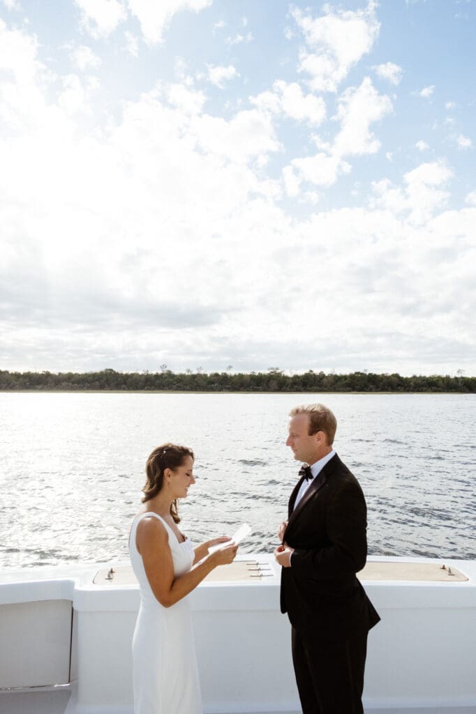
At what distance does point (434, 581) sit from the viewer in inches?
95.3

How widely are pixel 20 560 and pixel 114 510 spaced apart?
13.8 ft

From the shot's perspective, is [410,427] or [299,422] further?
[410,427]

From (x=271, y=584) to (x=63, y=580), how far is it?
3.10 ft

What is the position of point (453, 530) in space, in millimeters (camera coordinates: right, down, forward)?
(4196, 3380, 10438)

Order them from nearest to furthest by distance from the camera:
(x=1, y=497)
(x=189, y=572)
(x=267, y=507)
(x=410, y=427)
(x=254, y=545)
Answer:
(x=189, y=572) → (x=254, y=545) → (x=267, y=507) → (x=1, y=497) → (x=410, y=427)

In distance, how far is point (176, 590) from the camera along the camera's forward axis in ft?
5.39

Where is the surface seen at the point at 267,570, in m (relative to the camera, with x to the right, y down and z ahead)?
(0.14, 1.02, 2.56)

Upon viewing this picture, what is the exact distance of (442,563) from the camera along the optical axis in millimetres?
2701

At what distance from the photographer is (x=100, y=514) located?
40.3 feet

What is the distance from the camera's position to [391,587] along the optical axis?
92.7 inches

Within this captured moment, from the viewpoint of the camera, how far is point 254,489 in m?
14.8

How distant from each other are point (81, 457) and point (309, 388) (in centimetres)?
3970

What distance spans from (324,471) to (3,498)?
14898 mm

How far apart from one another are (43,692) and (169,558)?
155 cm

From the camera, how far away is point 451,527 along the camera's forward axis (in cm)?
1066

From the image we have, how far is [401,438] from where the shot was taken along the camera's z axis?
92.7 feet

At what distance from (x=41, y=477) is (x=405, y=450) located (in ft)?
49.8

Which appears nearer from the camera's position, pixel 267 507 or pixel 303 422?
pixel 303 422

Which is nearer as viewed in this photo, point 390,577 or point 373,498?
point 390,577

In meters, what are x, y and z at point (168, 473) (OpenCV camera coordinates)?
(-0.22, 0.38, 1.73)

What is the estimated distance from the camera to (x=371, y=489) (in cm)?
1472

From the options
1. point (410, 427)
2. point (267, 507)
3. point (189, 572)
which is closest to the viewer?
point (189, 572)
